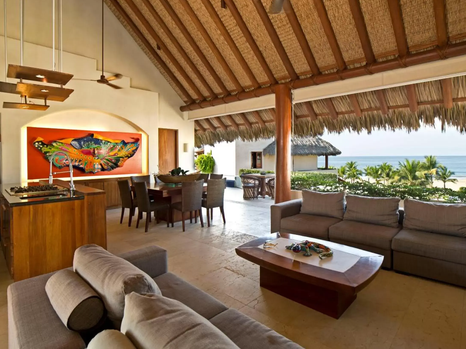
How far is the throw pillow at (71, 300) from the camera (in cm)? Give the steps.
Endpoints: (55, 272), (94, 327)
Real size ≈ 30.6 cm
Size in the image = √((94 - 55)² + (327 - 272)²) = 67 px
Focal length ≈ 280 px
Depth = focal length × real size / size in the image = 280 × 30.6 / 67 = 127.9 cm
